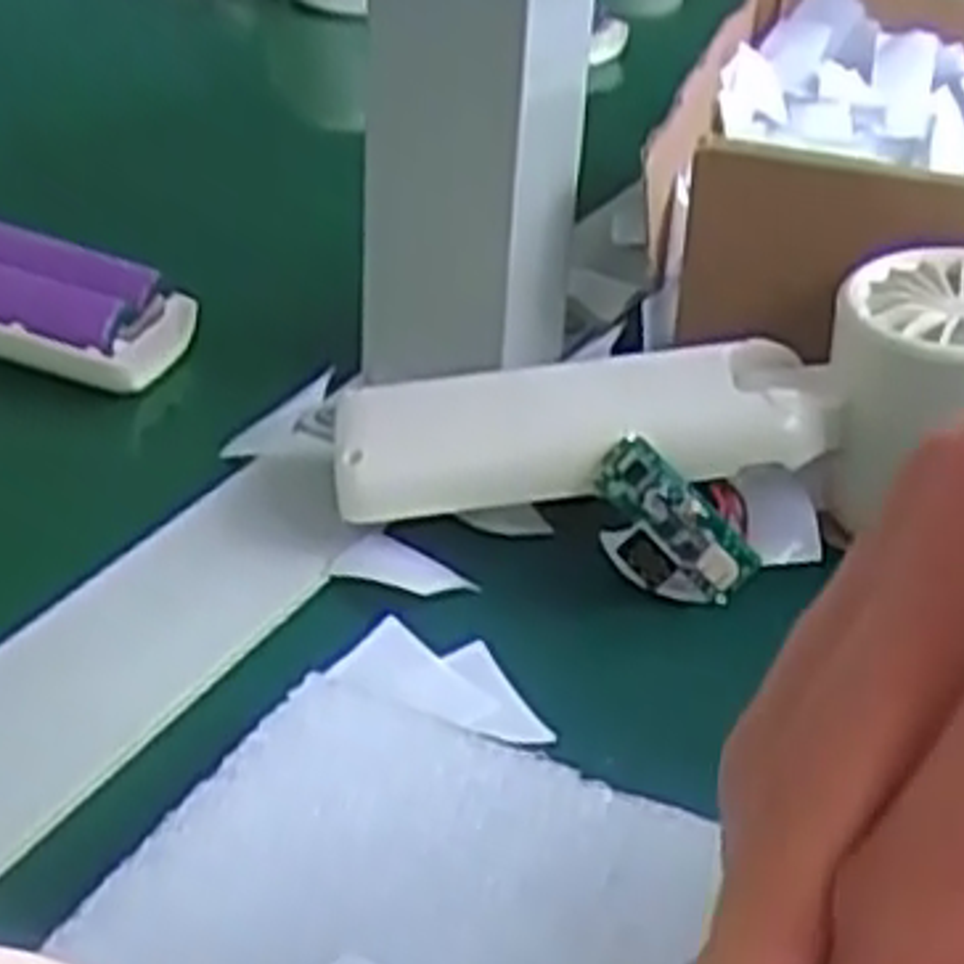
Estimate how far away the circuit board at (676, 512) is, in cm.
33.0
